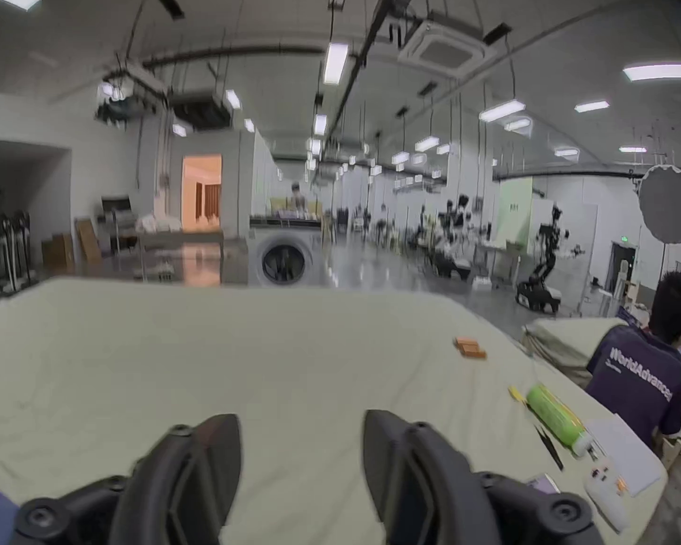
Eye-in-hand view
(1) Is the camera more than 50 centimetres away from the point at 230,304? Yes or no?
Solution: Yes.
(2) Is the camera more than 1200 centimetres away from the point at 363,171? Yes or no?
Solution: No.
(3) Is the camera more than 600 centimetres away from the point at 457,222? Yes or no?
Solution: No.
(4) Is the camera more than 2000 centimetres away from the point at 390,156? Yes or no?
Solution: No.
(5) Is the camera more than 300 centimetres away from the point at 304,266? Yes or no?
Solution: No.
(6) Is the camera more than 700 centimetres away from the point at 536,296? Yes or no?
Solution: No.
